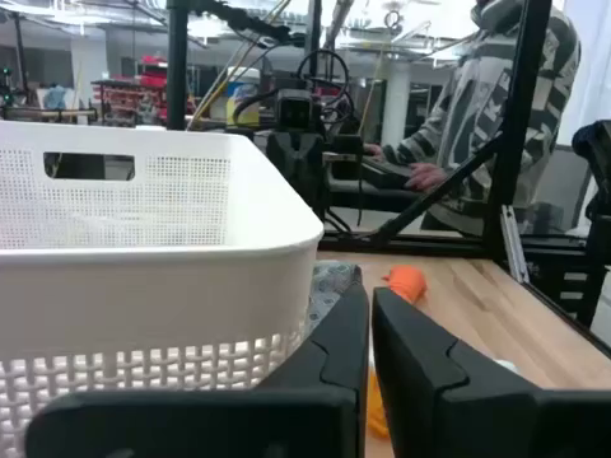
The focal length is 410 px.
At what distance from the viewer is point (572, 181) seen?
2.295 metres

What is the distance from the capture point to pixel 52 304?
0.337 feet

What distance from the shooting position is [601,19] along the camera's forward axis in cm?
302.9

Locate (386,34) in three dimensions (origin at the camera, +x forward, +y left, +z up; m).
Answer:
(4.504, -0.895, 2.143)

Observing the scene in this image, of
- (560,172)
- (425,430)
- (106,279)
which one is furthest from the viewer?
(560,172)

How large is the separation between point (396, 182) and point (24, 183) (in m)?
0.819

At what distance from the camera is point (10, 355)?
10.6cm

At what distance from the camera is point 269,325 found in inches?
4.78

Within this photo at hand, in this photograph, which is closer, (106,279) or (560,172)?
(106,279)

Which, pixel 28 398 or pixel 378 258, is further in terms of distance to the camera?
pixel 378 258

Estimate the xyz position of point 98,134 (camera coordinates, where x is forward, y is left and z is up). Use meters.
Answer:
(0.407, 0.197, 0.091)

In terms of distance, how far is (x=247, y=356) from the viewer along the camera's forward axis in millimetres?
123

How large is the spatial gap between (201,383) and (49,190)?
37.2 cm

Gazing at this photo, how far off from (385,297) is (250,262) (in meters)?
0.037

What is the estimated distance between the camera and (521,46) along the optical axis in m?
0.662

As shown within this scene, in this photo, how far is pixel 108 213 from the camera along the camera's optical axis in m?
0.429

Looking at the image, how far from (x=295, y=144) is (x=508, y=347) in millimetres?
370

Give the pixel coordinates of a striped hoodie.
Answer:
(495, 102)
